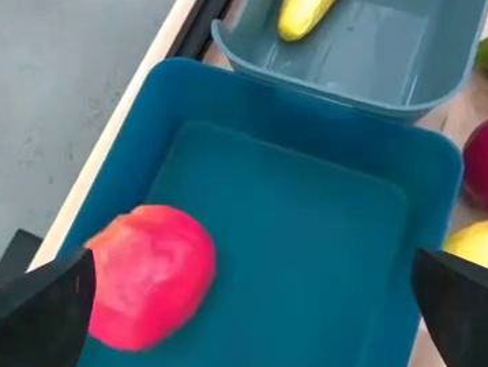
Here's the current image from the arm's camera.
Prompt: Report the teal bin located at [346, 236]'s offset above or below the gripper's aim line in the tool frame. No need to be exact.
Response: Down: 7 cm.

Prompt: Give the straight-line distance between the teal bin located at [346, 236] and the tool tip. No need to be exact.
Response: Around 19 cm.

